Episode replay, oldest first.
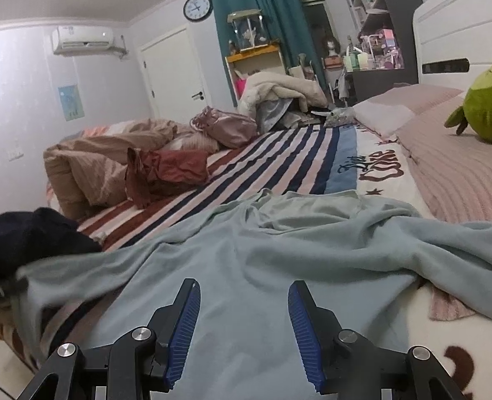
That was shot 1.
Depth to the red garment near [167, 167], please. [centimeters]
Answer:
75.1cm
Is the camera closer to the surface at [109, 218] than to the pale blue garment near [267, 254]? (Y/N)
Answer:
N
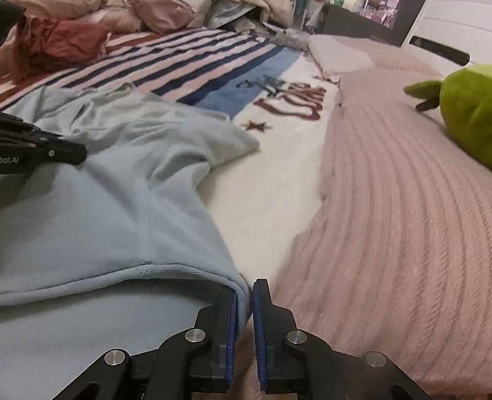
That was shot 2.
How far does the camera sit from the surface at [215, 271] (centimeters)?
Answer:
12.0cm
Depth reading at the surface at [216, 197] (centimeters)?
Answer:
21.4cm
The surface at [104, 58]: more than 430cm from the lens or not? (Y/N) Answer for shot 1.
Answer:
N
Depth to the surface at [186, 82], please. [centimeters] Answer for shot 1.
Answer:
324.6cm
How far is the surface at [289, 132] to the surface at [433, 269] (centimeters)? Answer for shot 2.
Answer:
25.8cm
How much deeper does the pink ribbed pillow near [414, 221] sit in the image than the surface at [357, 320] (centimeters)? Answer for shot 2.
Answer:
2.2cm
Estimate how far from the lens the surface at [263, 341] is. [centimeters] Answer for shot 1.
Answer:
19.6cm
